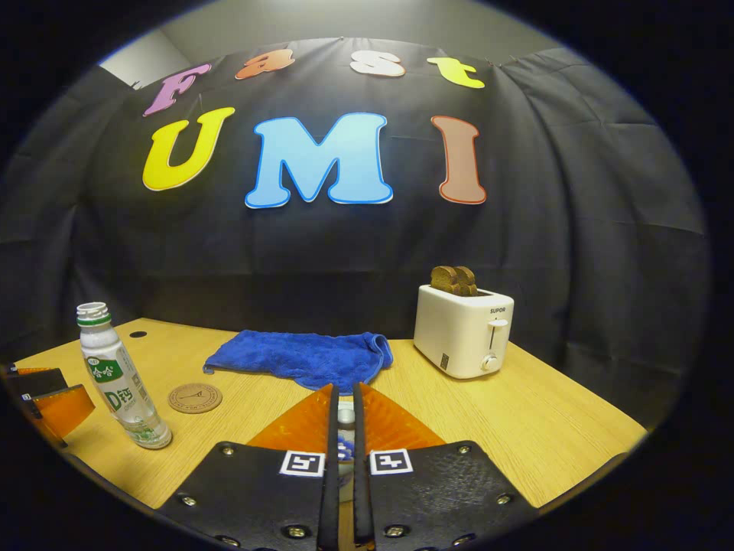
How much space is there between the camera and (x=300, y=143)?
539mm

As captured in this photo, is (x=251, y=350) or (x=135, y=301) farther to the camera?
(x=135, y=301)

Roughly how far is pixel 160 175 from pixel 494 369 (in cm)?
101.4

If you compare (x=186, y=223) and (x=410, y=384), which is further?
(x=186, y=223)

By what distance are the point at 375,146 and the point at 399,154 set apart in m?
0.07

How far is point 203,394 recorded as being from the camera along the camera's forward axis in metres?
0.28

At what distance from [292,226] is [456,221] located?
0.43m

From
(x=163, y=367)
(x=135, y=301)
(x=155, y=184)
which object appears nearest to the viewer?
(x=163, y=367)

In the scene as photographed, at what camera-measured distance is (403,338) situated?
0.64m

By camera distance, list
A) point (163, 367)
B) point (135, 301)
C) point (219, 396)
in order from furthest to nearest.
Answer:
point (135, 301), point (163, 367), point (219, 396)

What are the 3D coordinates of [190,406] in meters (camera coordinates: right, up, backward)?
(-0.251, -0.220, -0.237)

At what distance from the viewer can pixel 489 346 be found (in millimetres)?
376

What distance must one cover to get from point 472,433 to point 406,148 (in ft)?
2.31

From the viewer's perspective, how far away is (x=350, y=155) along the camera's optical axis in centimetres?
55.5

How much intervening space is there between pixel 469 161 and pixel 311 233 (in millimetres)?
510

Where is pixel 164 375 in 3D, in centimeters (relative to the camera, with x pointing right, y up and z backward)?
(-37.6, -21.5, -30.4)

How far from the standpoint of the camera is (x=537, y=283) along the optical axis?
1.885 feet

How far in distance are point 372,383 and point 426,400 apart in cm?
10.6

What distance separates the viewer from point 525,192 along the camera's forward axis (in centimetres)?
59.1

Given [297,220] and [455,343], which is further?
[297,220]

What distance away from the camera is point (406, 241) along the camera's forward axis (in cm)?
60.4

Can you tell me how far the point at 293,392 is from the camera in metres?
0.35

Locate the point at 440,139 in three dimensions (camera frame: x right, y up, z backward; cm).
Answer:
(22.4, 43.9, -57.9)
